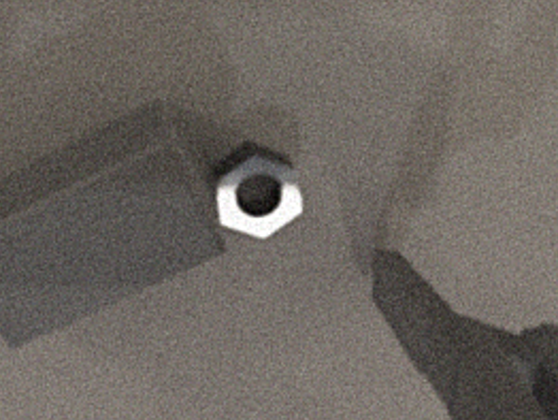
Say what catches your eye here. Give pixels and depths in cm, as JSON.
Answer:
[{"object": "nut", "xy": [267, 205], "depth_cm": 16.6}, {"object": "block", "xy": [84, 227], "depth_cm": 13.0}]

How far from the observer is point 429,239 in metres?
0.186

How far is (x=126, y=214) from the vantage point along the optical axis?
0.429ft

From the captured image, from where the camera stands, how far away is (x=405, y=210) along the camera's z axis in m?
0.181

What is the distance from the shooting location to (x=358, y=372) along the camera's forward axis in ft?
0.665

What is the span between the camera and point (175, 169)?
0.128m

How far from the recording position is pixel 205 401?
0.647ft

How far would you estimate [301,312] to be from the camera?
0.621 ft
